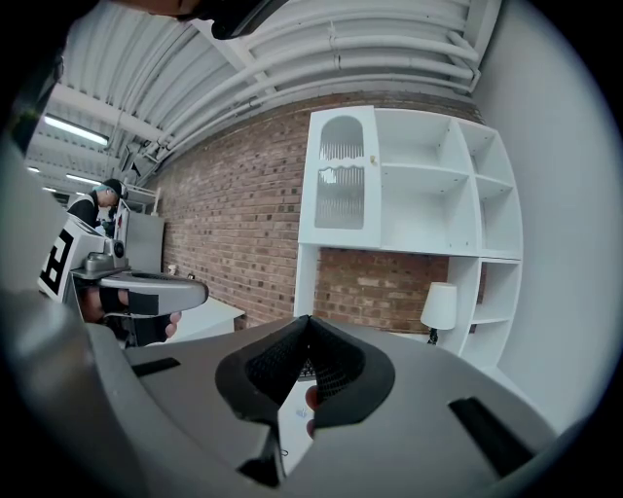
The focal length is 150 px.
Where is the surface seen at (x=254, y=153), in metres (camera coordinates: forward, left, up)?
(1.086, 0.484, 0.780)

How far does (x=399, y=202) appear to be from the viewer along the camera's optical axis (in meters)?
0.679

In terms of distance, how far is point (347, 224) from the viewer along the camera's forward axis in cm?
51.8

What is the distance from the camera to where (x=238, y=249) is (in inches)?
42.12

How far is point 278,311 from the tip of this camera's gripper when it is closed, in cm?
94.4

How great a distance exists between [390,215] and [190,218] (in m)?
1.854

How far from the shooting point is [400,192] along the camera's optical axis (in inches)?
26.63

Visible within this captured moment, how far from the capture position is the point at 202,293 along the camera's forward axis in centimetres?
12.2

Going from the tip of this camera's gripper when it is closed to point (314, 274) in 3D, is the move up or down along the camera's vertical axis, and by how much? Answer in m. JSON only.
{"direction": "down", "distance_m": 0.105}

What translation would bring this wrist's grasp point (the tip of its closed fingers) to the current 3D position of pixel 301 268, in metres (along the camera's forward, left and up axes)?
(0.481, 0.035, -0.044)

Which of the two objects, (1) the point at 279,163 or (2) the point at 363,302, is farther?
(1) the point at 279,163

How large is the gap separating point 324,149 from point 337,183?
0.577 feet

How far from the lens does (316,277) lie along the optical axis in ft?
2.849

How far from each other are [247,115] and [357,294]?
6.163ft

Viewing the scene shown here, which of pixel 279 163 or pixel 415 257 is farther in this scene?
pixel 279 163

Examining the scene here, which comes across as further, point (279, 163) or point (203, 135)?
point (203, 135)

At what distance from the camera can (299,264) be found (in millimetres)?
580

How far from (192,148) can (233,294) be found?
2096 millimetres

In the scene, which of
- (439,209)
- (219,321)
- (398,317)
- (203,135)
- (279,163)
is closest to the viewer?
(439,209)

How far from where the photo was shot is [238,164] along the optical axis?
1139mm

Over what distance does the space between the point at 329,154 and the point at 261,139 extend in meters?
0.906

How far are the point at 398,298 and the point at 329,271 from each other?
41.9 cm

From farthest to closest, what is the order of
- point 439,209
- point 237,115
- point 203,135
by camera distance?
1. point 203,135
2. point 237,115
3. point 439,209

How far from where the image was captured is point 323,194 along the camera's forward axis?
554 mm

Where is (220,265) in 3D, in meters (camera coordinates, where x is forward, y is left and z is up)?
(1.127, 0.772, -0.171)

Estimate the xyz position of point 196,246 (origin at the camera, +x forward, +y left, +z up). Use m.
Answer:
(1.262, 1.163, -0.016)

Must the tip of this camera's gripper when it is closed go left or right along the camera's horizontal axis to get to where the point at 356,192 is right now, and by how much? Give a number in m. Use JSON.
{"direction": "right", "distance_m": 0.174}
